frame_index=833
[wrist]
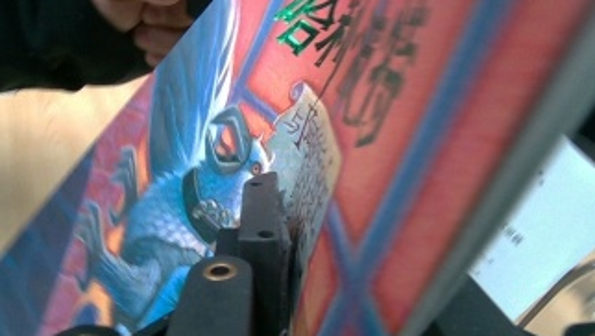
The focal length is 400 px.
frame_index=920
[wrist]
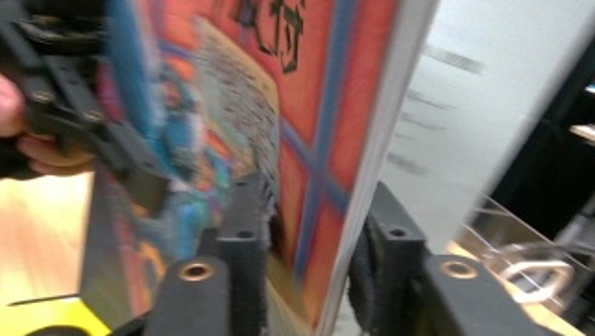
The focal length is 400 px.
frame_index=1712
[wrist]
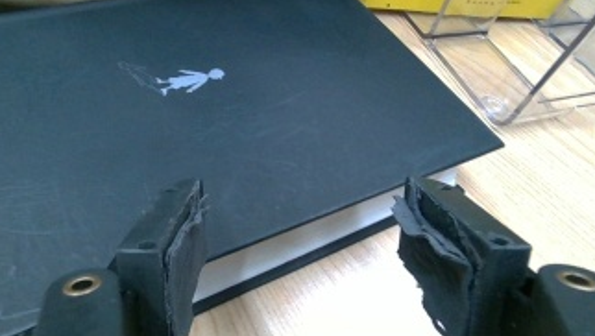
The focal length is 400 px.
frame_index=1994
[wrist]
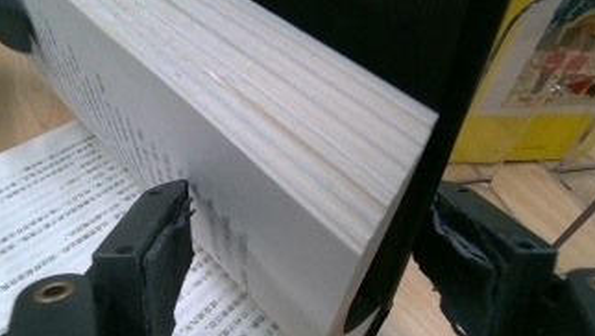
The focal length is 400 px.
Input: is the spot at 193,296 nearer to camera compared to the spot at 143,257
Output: no
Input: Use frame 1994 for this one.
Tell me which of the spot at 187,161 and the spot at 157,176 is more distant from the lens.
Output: the spot at 157,176
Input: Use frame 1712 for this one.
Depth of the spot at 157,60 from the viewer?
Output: 16 cm
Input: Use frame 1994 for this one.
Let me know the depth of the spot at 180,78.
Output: 10 cm
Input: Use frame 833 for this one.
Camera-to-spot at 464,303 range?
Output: 6 cm
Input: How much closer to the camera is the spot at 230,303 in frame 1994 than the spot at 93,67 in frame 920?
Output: 3 cm
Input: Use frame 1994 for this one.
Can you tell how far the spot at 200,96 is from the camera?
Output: 10 cm
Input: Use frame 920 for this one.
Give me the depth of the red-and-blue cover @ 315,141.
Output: 10 cm
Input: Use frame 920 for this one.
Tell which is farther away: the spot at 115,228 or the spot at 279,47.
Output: the spot at 115,228
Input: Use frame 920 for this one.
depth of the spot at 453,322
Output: 6 cm
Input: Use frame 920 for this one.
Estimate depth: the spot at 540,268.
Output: 30 cm
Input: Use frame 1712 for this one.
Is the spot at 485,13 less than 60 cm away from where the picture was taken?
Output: yes
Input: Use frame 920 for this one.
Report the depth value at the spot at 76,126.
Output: 17 cm
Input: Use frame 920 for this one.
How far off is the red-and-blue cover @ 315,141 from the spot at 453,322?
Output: 5 cm
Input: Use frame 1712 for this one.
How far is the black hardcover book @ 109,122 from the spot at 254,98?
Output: 5 cm
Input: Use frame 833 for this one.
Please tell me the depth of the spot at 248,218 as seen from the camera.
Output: 9 cm
